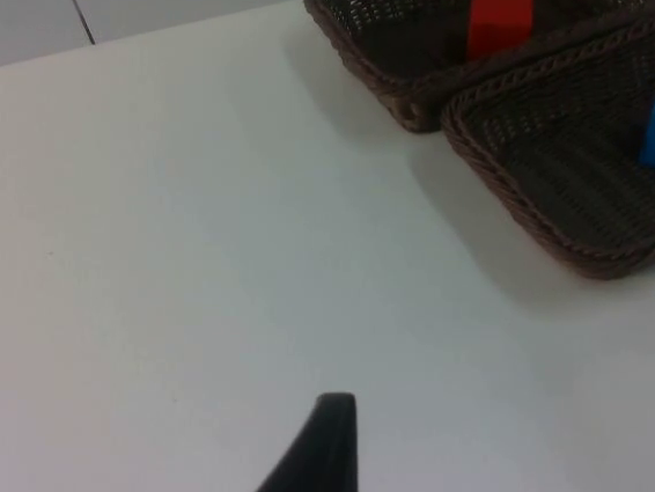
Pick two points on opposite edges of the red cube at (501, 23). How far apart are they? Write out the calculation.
Physical size: about 5.1 cm
Edge pixels: (469, 23), (532, 23)
Size in the image = 532 - 469 = 63 px
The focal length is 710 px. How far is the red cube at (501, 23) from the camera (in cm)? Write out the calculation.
Depth = focal length * physical size / size in the image = 710 * 5.1 / 63 = 57.5 cm
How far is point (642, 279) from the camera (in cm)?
48.4
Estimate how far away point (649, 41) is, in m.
0.564
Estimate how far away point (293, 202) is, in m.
0.558
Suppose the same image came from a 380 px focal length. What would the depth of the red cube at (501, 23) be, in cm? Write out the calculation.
Depth = focal length * physical size / size in the image = 380 * 5.1 / 63 = 30.8 cm
